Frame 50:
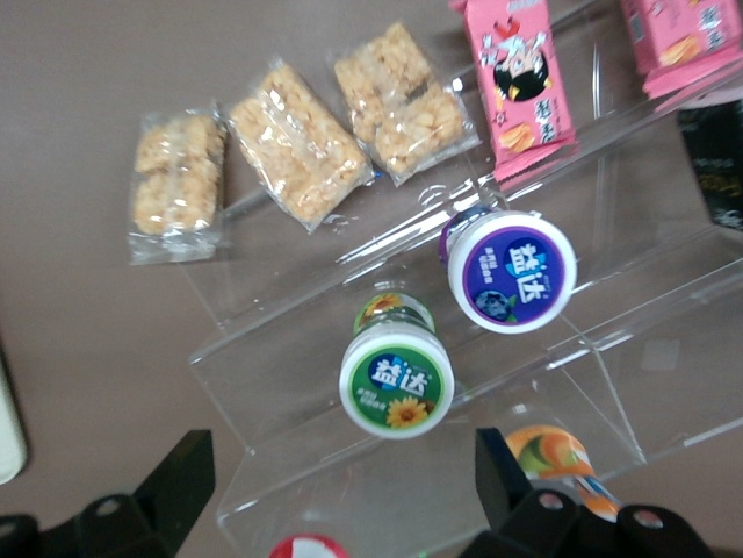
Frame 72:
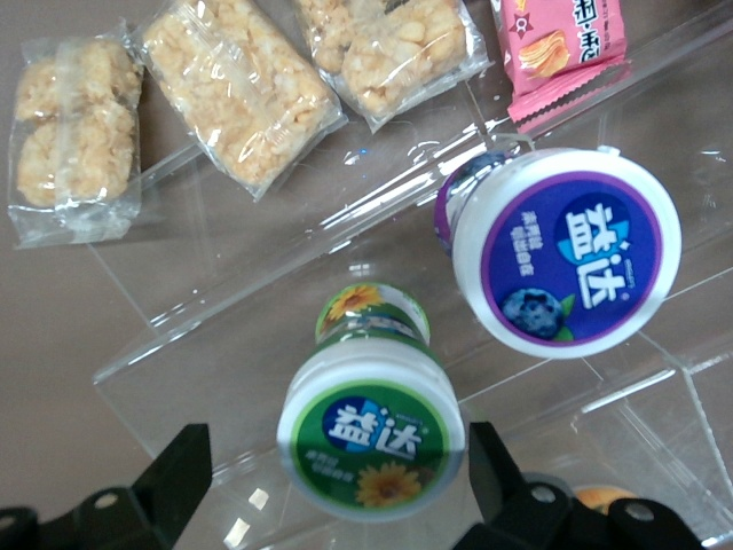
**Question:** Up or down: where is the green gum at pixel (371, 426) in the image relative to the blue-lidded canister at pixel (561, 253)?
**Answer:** down

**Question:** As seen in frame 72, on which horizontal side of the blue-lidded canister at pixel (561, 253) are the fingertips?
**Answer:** left

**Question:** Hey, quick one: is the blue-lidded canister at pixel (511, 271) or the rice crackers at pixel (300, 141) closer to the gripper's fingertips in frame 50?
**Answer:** the blue-lidded canister

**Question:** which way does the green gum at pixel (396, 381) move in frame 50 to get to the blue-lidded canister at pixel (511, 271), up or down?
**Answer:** up

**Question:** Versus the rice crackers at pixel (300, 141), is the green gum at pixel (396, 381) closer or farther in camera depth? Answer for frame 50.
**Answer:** closer

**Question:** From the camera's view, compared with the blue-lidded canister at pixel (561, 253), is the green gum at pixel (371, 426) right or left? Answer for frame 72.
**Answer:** left

